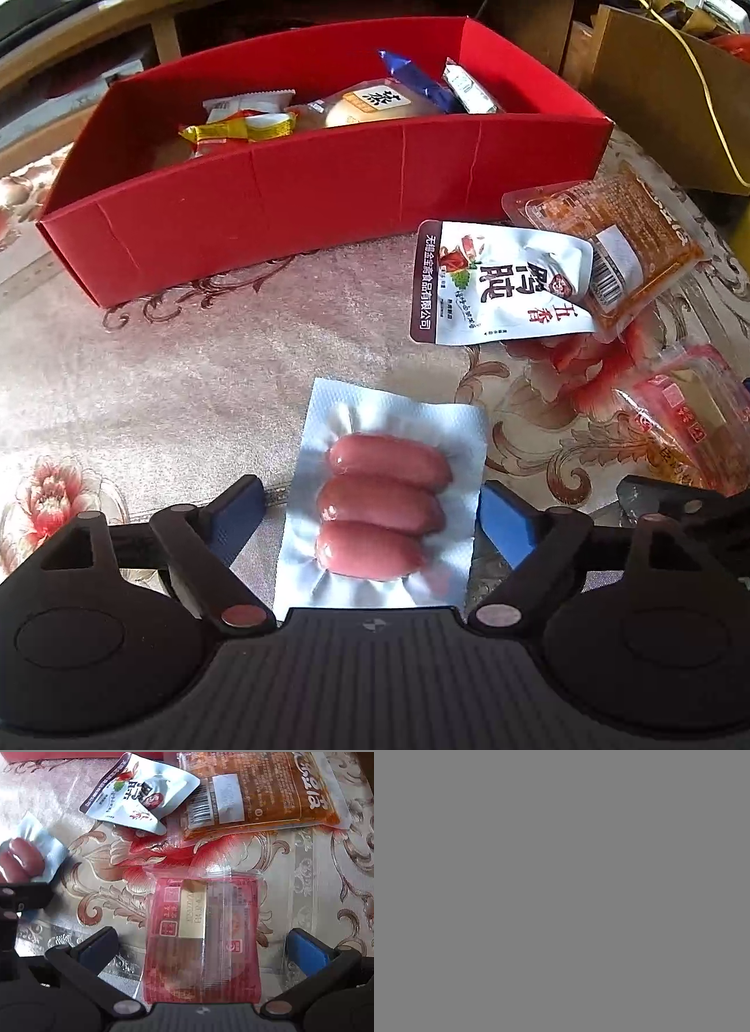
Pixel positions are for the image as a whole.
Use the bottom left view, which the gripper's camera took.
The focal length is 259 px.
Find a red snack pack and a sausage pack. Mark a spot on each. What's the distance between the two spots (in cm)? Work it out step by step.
Red snack pack: at (203, 939), depth ≈ 12.4 cm
Sausage pack: at (24, 856), depth ≈ 15.6 cm
Offset in the image plane ≈ 13.8 cm
Depth offset = 15.6 - 12.4 = 3.2 cm
Distance = sqrt(offset in the image plane^2 + depth offset^2) = sqrt(13.8^2 + 3.2^2) = 14.2 cm
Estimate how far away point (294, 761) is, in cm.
17.9
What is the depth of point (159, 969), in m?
0.119
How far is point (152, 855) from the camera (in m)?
0.173
